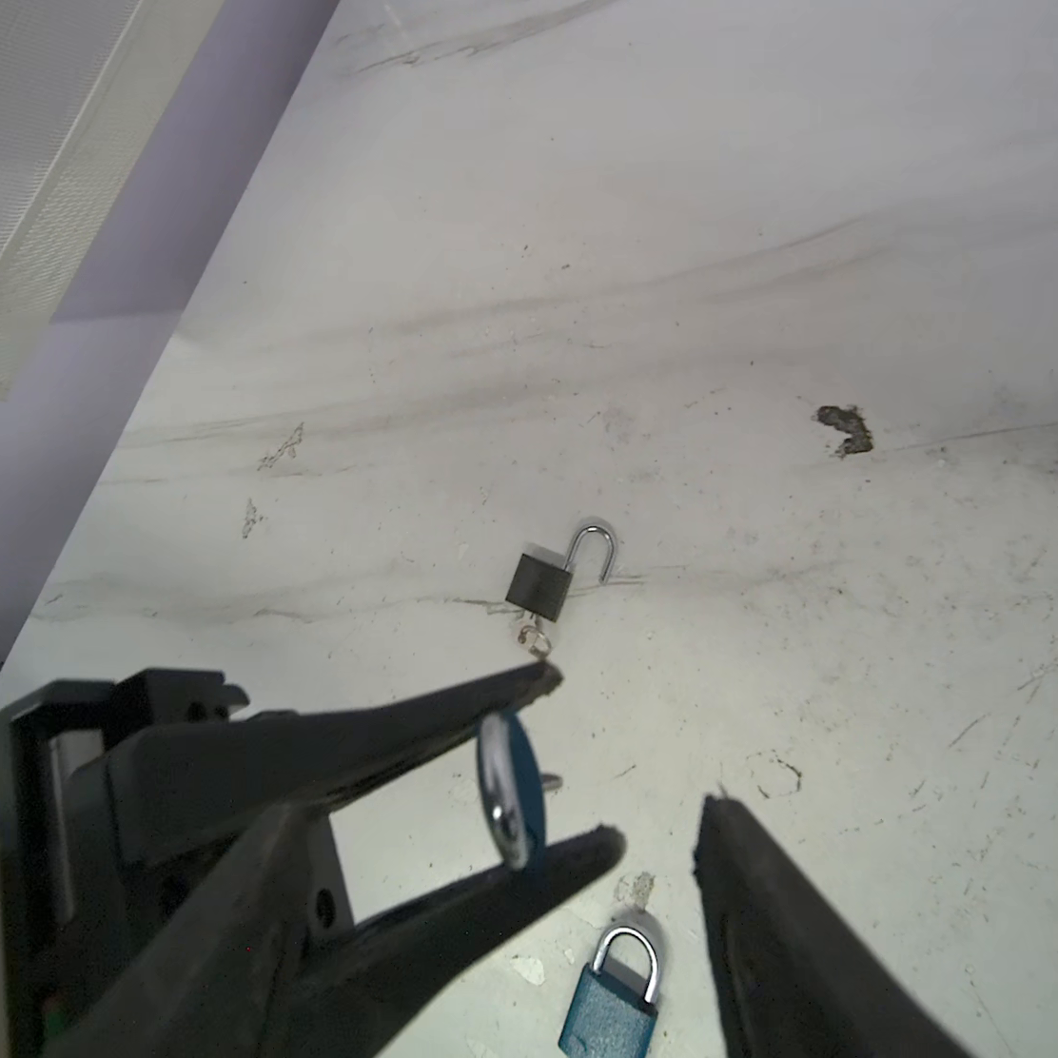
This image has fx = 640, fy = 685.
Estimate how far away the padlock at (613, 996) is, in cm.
27.8
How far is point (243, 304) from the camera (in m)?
0.540
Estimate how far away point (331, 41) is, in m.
0.589
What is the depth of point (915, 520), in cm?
31.6
